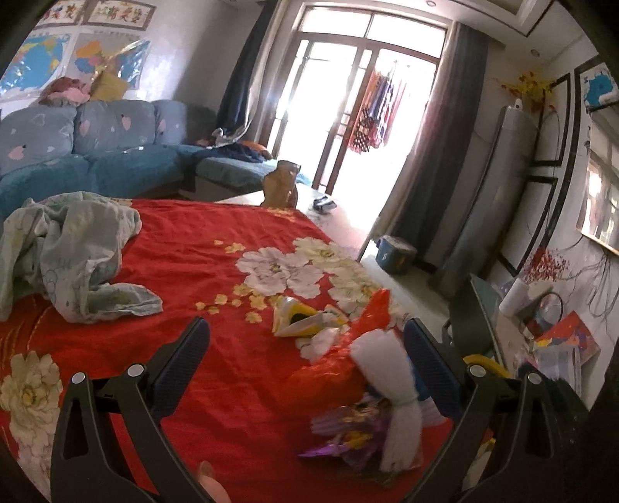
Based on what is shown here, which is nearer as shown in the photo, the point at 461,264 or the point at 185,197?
the point at 461,264

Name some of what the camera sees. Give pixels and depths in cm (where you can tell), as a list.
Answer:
- purple foil wrapper [348,430]: 16.4 cm
- pale crumpled garment [74,255]
- red plastic wrapper [371,313]: 22.3 cm
- red flowered cloth [201,255]: 40.5 cm

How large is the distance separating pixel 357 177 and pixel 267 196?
2025 mm

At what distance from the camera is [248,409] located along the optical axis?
0.647ft

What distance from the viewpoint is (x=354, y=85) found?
2081mm

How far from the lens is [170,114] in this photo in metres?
2.03

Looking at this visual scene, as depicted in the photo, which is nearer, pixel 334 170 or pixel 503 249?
pixel 503 249

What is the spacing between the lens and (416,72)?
78.82 inches

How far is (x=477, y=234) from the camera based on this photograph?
1559 mm

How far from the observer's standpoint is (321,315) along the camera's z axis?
329 mm

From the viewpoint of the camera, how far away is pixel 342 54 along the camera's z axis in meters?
1.97

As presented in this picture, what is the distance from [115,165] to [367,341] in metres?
1.94

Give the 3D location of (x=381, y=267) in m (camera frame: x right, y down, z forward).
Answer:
(0.630, 0.111, 1.980)

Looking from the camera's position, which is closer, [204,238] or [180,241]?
[180,241]

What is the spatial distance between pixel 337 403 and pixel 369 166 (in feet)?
9.90

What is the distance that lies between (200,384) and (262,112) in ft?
9.49

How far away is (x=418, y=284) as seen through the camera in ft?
6.21

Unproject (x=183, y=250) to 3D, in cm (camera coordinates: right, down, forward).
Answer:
(-23.1, -0.8, 39.8)
